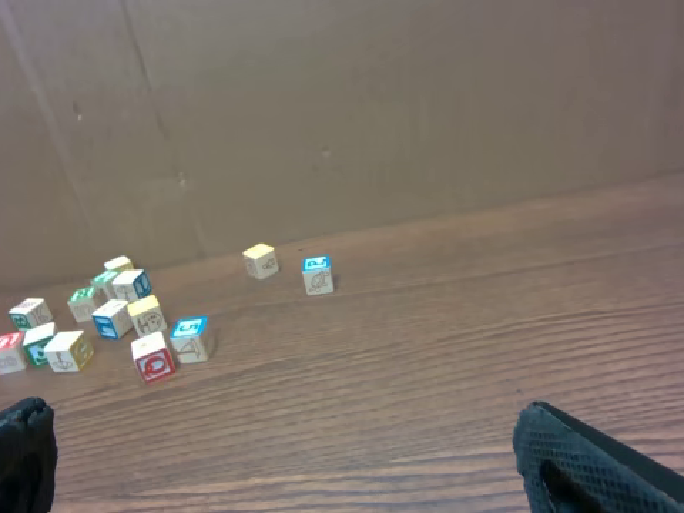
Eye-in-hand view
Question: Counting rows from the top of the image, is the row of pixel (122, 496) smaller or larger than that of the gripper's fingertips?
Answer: The row number is larger for pixel (122, 496).

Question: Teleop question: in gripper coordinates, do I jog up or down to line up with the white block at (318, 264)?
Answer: Move the gripper down.

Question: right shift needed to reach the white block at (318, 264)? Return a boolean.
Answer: true

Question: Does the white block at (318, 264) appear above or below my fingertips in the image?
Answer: In the image, the white block at (318, 264) is above the fingertips.

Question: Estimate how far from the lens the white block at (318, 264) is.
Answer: I'd say 48.3 centimeters.

